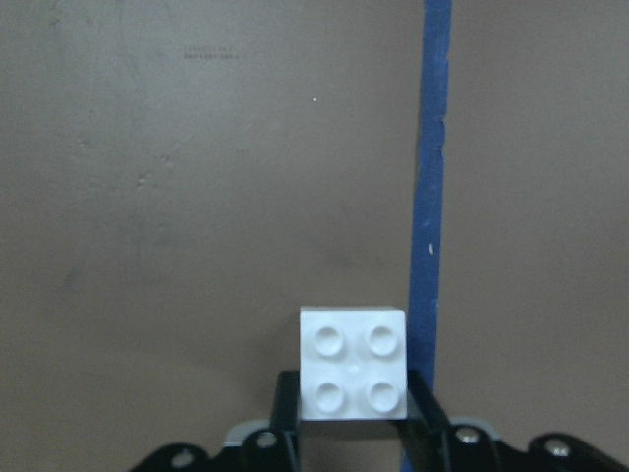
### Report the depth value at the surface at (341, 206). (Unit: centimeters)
16.0

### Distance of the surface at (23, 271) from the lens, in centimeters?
16.3

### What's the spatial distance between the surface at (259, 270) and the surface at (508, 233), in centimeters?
8.6

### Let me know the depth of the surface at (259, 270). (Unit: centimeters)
16.0

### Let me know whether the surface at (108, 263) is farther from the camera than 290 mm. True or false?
false

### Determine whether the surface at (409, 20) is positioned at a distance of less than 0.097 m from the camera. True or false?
false

